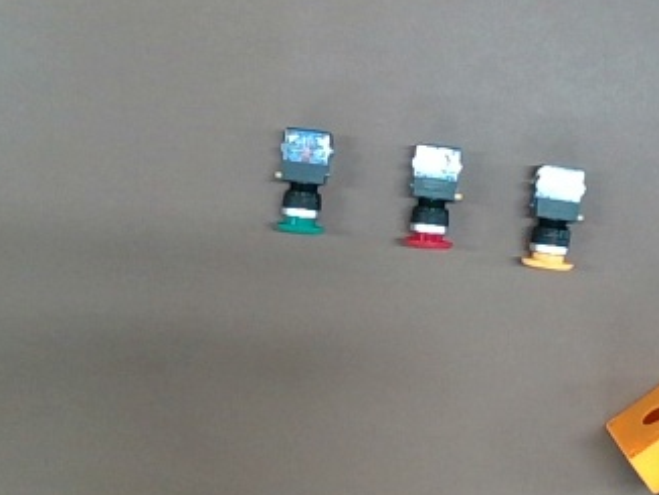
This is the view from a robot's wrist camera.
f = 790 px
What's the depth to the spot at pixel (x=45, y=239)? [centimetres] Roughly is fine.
64
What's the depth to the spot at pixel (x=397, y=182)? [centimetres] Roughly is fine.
60
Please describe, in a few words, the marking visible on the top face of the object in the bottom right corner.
A dark, rounded hole
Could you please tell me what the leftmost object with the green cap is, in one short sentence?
It appears to be a push-button switch with a mushroom-shaped head.
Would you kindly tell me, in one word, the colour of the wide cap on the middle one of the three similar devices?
Red
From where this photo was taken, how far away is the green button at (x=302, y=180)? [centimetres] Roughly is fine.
58
